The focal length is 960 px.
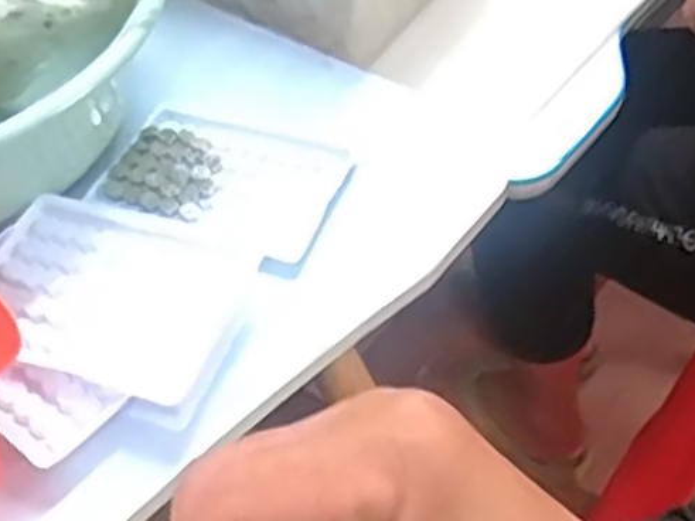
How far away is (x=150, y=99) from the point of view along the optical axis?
2.028ft

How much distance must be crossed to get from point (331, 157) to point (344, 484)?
1.193 feet

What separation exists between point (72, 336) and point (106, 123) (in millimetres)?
151

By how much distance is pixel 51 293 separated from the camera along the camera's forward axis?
47.0 cm

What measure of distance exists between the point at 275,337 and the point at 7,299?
130 millimetres

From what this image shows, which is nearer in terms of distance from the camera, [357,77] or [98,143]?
[98,143]

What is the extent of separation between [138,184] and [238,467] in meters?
0.349

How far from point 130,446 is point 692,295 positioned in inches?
20.76

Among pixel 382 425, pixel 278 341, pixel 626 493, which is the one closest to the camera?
pixel 382 425

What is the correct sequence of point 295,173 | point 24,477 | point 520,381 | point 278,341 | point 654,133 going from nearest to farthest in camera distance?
point 24,477 → point 278,341 → point 295,173 → point 654,133 → point 520,381

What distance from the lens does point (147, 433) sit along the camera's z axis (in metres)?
0.436

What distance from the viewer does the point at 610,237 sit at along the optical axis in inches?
32.28

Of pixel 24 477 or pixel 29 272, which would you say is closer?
pixel 24 477

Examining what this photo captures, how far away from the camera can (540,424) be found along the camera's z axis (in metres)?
1.234

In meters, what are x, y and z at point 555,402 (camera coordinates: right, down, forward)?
(0.263, 0.180, 1.213)

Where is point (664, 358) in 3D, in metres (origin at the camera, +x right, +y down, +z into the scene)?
(0.406, 0.126, 1.224)

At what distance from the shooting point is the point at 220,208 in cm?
52.2

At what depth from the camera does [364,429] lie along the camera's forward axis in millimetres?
205

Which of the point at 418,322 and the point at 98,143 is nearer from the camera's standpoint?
the point at 98,143

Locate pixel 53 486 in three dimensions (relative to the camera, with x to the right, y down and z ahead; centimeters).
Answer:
(-12.8, 9.8, 42.2)

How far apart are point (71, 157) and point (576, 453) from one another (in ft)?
2.907

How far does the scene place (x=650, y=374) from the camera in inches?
49.16

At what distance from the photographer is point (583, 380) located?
51.08 inches
